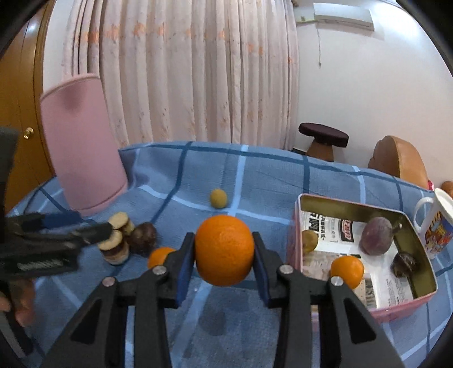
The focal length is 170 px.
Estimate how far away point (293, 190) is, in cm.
24.6
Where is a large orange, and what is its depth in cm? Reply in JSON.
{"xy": [224, 249], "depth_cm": 9.2}
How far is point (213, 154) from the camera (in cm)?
28.8
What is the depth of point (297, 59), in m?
1.611
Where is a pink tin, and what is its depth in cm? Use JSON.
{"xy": [351, 204], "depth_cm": 18.3}
